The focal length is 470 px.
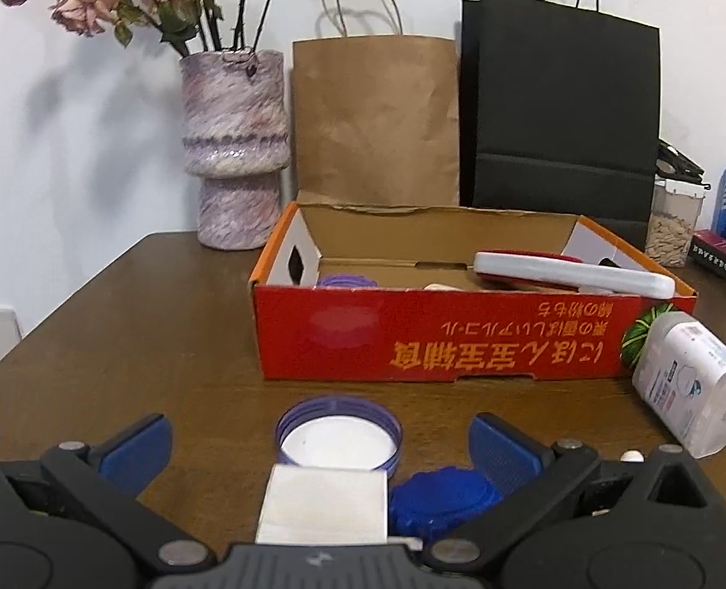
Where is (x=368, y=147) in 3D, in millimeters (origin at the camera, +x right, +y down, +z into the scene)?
(8, -176, 539)

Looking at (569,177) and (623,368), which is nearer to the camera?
(623,368)

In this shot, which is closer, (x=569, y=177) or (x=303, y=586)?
(x=303, y=586)

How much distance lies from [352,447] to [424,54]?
0.46 m

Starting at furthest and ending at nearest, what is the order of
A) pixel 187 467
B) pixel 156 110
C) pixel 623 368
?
pixel 156 110, pixel 623 368, pixel 187 467

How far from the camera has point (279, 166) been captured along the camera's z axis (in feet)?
1.71

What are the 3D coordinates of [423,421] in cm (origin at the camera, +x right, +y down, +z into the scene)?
(3.7, 7.6, 27.2)

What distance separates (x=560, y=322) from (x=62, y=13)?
50.7cm

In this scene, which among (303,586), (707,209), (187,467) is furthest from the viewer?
(707,209)

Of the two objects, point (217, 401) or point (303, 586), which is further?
point (217, 401)

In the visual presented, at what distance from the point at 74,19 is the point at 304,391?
40.7 cm

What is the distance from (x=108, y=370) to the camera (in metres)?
0.30

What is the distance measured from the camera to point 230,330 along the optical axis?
1.191ft

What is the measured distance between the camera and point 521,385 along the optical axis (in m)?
0.30

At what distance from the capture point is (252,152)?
490 millimetres

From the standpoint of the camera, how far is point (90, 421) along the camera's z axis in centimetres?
24.7

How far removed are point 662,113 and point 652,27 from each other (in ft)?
0.61

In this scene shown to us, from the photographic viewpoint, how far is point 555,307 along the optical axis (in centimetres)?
28.2

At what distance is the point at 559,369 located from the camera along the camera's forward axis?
30.6cm

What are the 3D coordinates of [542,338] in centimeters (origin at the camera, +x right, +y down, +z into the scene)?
(12.0, 2.8, 29.3)

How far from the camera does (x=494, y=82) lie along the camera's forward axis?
47.2cm

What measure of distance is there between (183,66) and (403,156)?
0.28 m

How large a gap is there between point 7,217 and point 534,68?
0.84 m
